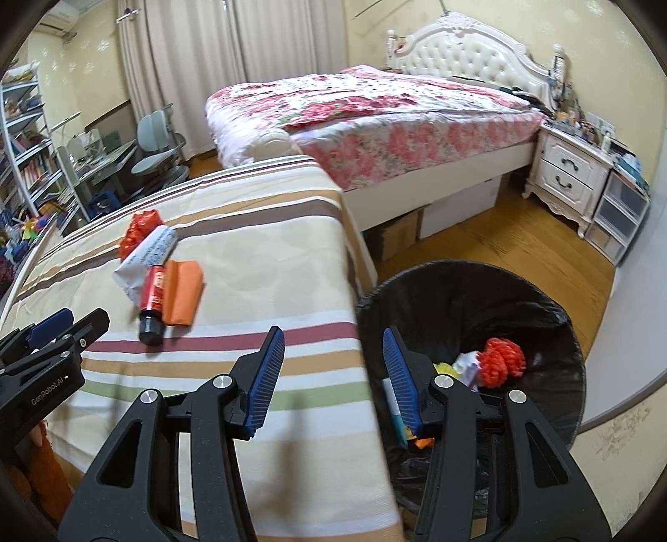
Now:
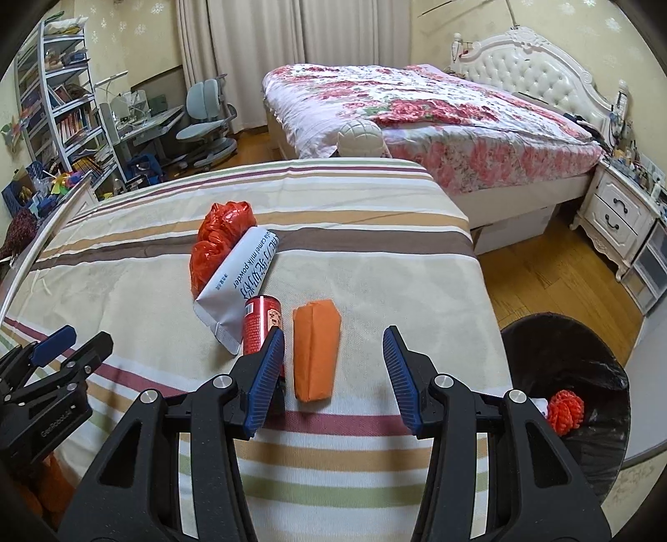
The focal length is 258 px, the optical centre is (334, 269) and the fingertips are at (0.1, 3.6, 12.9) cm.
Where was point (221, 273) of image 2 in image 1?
[132, 255]
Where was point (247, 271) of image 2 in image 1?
[150, 253]
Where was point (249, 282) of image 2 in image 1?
[152, 260]
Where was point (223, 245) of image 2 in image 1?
[136, 239]
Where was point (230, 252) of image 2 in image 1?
[141, 242]
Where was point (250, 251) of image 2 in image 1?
[153, 240]
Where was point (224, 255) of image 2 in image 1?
[137, 245]
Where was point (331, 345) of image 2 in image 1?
[191, 289]
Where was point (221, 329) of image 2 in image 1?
[132, 291]
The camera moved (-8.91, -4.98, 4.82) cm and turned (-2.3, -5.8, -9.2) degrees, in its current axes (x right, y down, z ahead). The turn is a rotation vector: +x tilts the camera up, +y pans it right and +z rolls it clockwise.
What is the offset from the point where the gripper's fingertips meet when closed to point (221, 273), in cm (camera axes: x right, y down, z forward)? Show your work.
Same point in image 1: (132, 255)
Lens distortion: too large to triangulate
Depth by eye: about 14.6 cm
Right of the camera: about -6.8 cm
Down from the camera: about 0.3 cm
From the fingertips = (right, down, depth) - fingertips = (-6.8, 0.3, 14.6) - (0.1, 3.6, 12.9) = (-6.9, -3.3, 1.7) cm
Would the fingertips close on that exact spot? no
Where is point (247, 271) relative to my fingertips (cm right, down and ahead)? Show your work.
Same point in image 1: (150, 253)
Lens distortion: too large to triangulate
Depth by eye: about 16.2 cm
Right of the camera: about -5.7 cm
Down from the camera: about 0.1 cm
From the fingertips = (right, down, depth) - fingertips = (-5.7, 0.1, 16.2) - (0.1, 3.6, 12.9) = (-5.8, -3.5, 3.3) cm
Would the fingertips close on that exact spot? no
